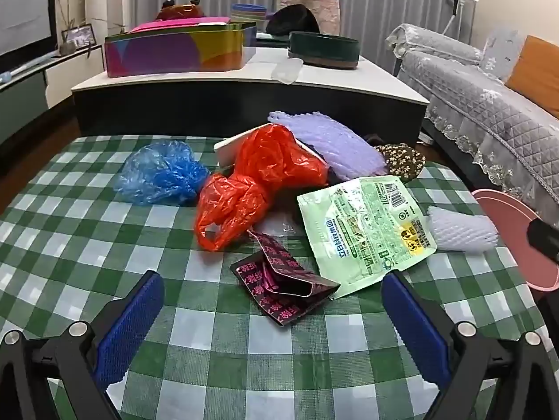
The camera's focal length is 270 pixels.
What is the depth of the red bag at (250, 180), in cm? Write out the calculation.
Real size ≈ 11.9 cm
Edges: (195, 215), (303, 149)
Size in the image = sqrt((303 - 195)^2 + (215 - 149)^2) = 127 px
Depth = focal length * real size / size in the image = 270 * 11.9 / 127 = 25.3 cm
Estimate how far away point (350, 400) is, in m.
0.14
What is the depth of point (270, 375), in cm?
15.5
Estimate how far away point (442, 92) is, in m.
1.02
